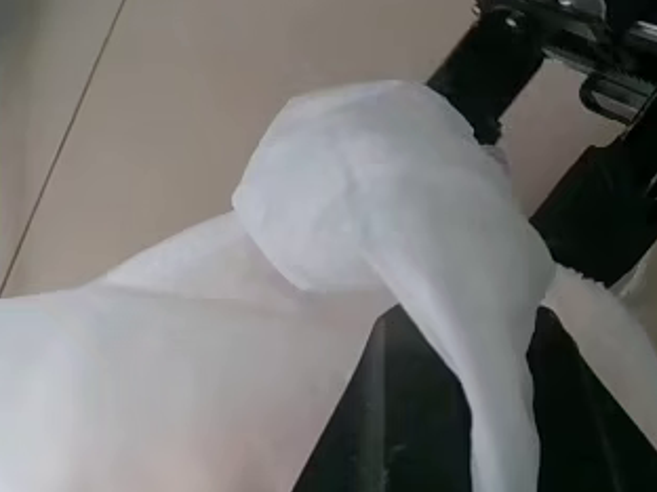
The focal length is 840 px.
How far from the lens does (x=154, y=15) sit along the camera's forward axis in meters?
0.325

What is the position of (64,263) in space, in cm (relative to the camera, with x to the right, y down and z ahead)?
(-8.1, 0.6, 26.1)

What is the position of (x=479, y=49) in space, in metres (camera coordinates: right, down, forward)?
(0.033, -0.043, 0.181)

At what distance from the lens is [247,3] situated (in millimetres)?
319

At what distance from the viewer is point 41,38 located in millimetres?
331

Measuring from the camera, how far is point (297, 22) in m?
0.307

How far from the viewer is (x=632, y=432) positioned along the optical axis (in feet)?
0.216

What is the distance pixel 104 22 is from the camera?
0.328 m

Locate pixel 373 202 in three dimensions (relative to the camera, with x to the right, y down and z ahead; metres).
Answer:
(0.005, -0.004, 0.083)

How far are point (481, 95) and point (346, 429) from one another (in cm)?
12.4

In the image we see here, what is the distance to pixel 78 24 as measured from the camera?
0.332 metres

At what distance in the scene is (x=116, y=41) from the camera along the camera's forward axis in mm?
320

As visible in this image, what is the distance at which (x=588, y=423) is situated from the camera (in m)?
0.066
